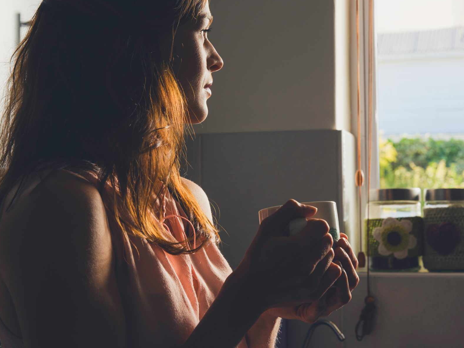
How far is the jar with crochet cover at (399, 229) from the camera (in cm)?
140.8
